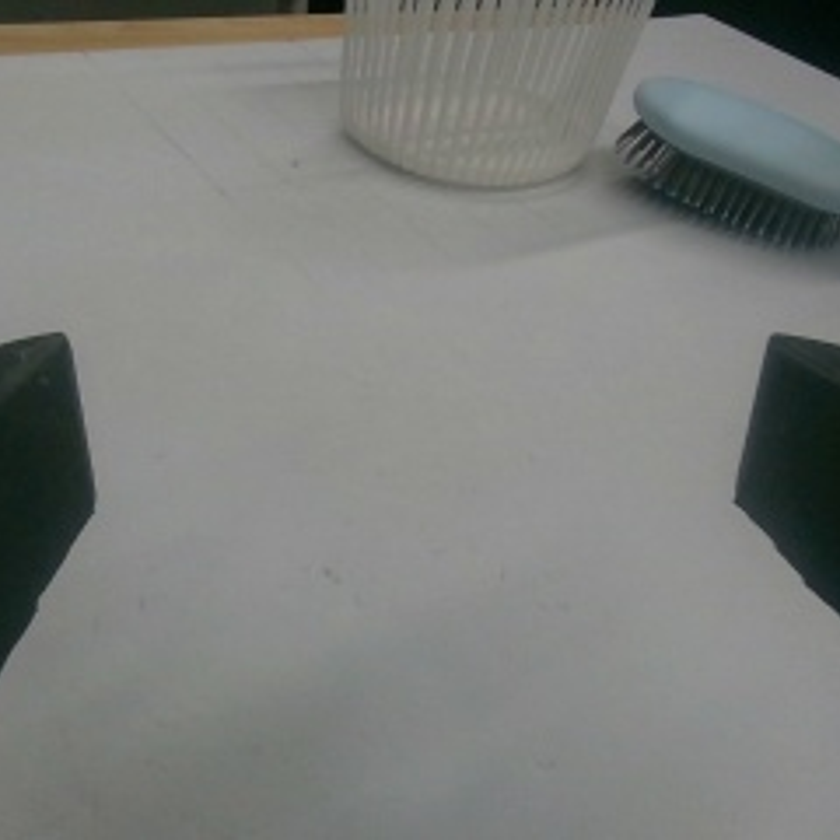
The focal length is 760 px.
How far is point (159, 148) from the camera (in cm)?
31.8
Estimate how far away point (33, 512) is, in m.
0.082
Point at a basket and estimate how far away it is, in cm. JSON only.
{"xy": [484, 89], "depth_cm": 30.1}
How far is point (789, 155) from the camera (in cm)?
33.8
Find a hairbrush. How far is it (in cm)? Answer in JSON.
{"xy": [754, 148], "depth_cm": 33.4}
